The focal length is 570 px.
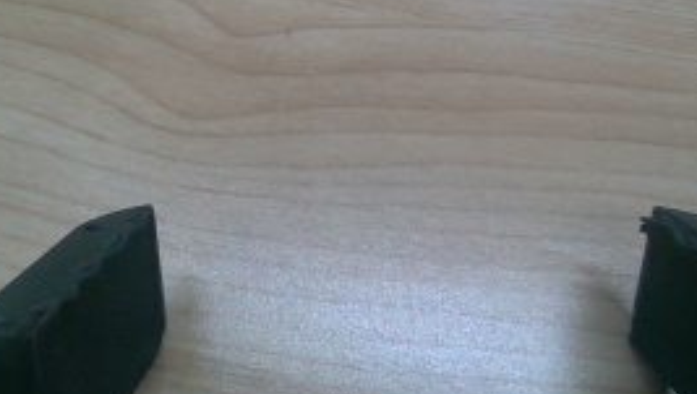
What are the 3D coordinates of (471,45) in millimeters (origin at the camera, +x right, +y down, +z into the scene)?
(29, -36, 133)

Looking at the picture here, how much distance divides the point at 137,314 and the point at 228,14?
3.34 inches

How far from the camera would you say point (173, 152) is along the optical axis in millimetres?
119

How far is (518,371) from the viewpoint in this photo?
0.10 meters

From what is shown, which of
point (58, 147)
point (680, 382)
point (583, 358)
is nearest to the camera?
point (680, 382)

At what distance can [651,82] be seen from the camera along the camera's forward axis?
5.04 inches

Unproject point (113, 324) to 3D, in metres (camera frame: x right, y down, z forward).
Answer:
(-0.030, 0.017, 0.073)

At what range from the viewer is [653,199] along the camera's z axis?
11.4 cm

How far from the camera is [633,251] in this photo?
10.8cm

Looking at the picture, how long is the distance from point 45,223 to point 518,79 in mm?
104

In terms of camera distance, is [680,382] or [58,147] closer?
[680,382]

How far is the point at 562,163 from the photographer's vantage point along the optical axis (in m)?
0.12

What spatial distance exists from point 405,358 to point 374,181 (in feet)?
0.12

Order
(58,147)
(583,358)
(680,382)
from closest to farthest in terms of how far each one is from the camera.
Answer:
1. (680,382)
2. (583,358)
3. (58,147)

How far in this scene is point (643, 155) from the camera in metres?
0.12

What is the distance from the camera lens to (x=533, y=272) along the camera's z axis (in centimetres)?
10.6

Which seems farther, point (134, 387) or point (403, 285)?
point (403, 285)

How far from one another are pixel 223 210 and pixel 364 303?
3.4cm

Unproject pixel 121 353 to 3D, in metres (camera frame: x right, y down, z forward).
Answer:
(-0.030, 0.021, 0.075)

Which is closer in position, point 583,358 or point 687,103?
point 583,358

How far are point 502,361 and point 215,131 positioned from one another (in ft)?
0.24

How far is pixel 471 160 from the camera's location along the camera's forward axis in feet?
0.39

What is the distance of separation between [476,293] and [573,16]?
0.08m
